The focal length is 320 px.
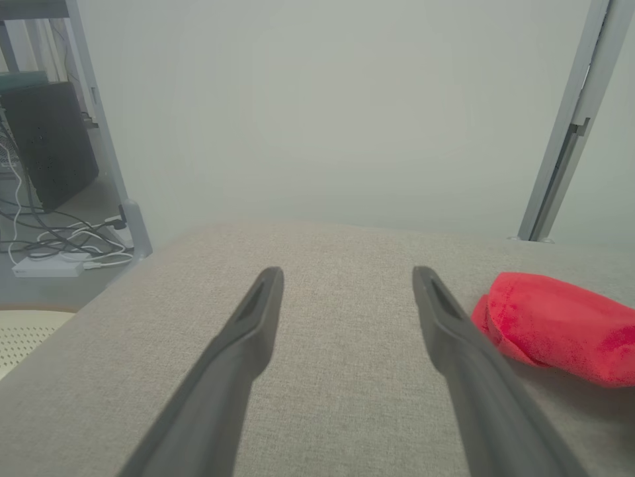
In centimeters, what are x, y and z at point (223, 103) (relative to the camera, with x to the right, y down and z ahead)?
(-19.5, -28.5, 71.7)

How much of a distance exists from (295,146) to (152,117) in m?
0.33

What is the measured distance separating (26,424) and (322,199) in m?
0.62

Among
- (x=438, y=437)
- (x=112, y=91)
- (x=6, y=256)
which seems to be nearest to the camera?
(x=438, y=437)

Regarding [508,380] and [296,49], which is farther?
[296,49]

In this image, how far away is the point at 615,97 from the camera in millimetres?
535

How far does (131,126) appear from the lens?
31.28 inches

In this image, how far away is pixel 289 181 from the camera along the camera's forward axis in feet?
2.51

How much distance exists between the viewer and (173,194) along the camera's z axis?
0.86m

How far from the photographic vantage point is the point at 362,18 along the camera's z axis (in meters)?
0.59

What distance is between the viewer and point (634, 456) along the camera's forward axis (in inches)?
6.31

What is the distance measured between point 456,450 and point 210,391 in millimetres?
178

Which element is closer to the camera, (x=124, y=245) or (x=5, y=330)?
(x=5, y=330)

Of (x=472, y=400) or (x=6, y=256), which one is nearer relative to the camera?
(x=472, y=400)

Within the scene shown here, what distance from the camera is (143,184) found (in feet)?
2.83

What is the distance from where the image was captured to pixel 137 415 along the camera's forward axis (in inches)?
8.34

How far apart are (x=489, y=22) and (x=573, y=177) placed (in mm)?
349

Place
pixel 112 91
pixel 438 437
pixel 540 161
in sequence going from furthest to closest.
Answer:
pixel 112 91, pixel 540 161, pixel 438 437

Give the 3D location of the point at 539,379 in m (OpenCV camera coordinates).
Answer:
(0.161, 0.103, 0.211)

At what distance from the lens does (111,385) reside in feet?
0.77

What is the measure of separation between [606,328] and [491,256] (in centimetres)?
18.5

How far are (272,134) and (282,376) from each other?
595 millimetres

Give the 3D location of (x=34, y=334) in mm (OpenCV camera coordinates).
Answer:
(-566, 193, 679)
